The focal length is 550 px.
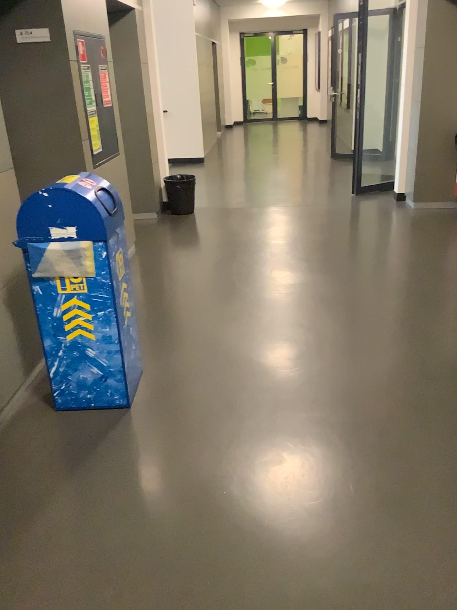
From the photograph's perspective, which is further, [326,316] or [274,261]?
[274,261]

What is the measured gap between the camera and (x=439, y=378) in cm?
280

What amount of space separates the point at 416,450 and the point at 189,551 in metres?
1.03

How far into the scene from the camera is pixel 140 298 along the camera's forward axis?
4002mm

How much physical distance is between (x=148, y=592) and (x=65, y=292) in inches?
49.9

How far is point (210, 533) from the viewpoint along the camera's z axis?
6.32 feet

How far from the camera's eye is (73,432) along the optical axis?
2519 millimetres

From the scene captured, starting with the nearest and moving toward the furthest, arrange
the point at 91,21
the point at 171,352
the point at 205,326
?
the point at 171,352 → the point at 205,326 → the point at 91,21

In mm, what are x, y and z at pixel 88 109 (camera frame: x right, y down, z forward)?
(-986, -1382, 3873)

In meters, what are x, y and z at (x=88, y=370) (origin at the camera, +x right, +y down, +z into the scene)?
(-0.65, 0.31, 2.59)

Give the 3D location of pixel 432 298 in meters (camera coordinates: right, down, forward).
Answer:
(1.39, -0.05, 3.71)

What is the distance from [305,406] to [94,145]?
262 centimetres

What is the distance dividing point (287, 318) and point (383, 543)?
1833 mm

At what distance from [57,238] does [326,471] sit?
1457 millimetres

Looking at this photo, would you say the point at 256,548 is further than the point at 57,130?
No

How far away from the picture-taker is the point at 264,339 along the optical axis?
329 cm

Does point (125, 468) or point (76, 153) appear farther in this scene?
point (76, 153)

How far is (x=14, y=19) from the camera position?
3.43 metres

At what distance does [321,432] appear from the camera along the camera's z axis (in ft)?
7.96

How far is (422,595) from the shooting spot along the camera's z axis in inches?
65.4

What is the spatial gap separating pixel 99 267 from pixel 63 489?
94 centimetres

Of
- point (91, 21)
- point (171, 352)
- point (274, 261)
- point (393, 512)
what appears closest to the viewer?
point (393, 512)

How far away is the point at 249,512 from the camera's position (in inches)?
79.0
